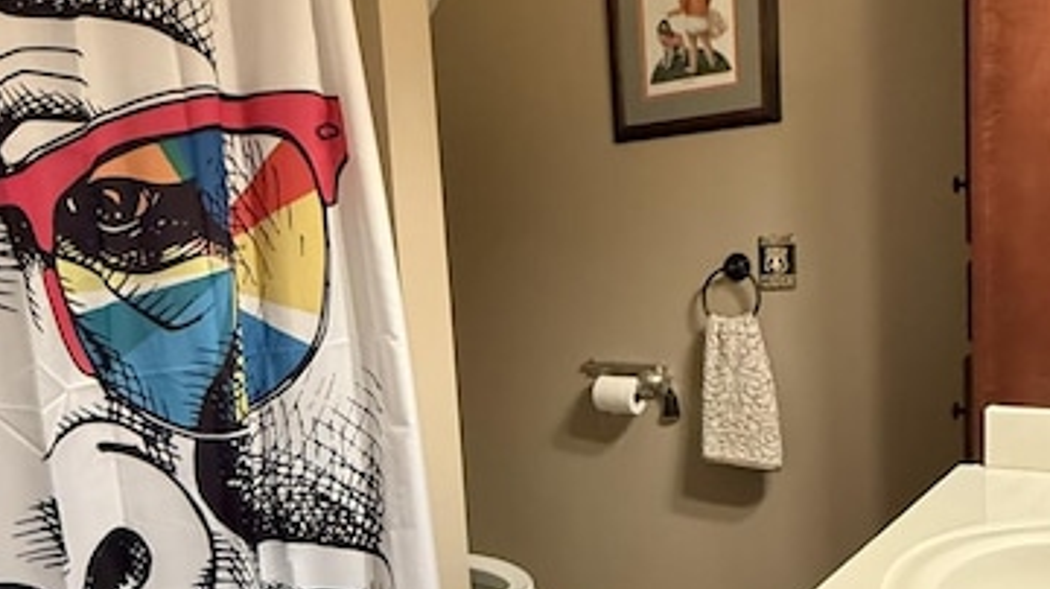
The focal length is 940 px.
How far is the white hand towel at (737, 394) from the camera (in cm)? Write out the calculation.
Edge pixels: (739, 314), (742, 470)
True span ≈ 34.7 cm
Apparent span = √((742 − 739)² + (470 − 314)²) = 156 px
Depth = focal length × true span / apparent span = 940 × 34.7 / 156 = 209.1 cm
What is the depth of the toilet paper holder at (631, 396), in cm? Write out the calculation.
Edge pixels: (586, 387), (679, 397)
True span ≈ 22.5 cm
Apparent span = √((679 − 586)² + (397 − 387)²) = 94 px
Depth = focal length × true span / apparent span = 940 × 22.5 / 94 = 225.0 cm
